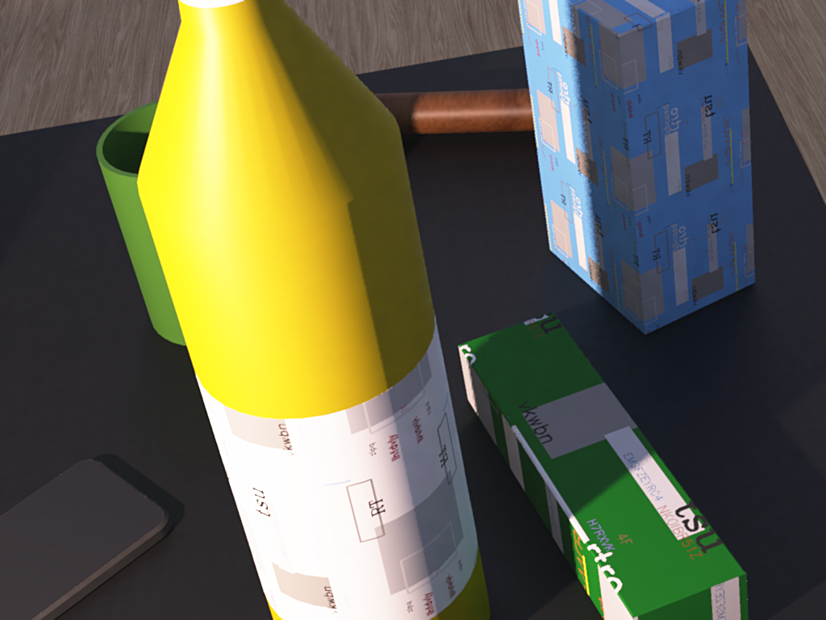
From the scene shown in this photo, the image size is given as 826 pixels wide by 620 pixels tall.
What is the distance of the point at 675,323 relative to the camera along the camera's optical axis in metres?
0.790

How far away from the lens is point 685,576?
616 millimetres

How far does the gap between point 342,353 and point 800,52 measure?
172.2cm

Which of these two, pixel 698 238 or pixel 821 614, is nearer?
pixel 821 614

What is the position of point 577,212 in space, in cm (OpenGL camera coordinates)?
(8.2, 4.9, -80.0)

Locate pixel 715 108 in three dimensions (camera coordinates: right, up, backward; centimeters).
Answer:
(13.9, 9.2, -73.2)

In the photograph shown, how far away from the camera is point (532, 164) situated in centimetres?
92.2

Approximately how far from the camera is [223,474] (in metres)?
0.756

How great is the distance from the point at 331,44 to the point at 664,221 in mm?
1647

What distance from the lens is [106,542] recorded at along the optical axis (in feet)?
2.363

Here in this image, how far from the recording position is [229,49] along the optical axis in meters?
0.483

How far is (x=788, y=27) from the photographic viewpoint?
2.181m

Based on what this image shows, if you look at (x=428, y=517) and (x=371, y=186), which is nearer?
(x=371, y=186)

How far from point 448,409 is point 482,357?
0.503ft

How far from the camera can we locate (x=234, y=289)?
0.509 metres

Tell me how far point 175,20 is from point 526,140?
164.4 cm

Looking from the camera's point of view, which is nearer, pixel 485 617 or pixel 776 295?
pixel 485 617
